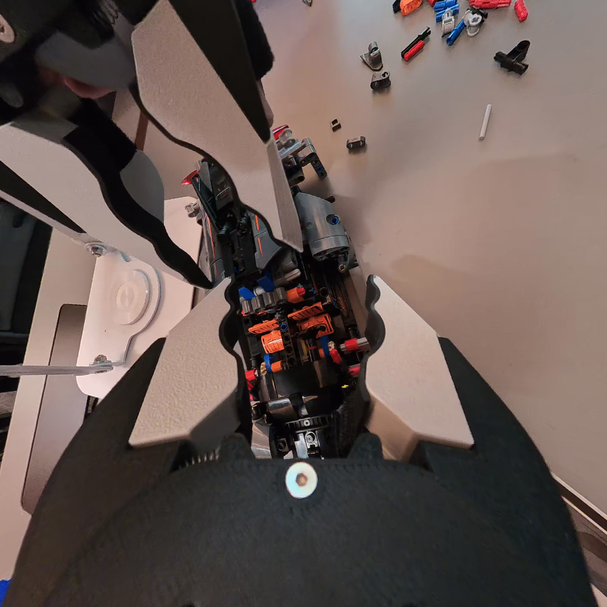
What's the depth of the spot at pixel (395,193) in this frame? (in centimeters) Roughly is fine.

20 centimeters

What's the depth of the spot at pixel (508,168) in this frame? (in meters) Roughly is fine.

0.17 meters

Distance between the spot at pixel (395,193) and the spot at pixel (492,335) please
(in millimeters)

121 millimeters

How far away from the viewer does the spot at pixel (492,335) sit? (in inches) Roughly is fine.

6 inches

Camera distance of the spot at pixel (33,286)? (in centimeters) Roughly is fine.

88 centimeters

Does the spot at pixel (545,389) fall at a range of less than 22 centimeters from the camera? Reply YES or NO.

YES

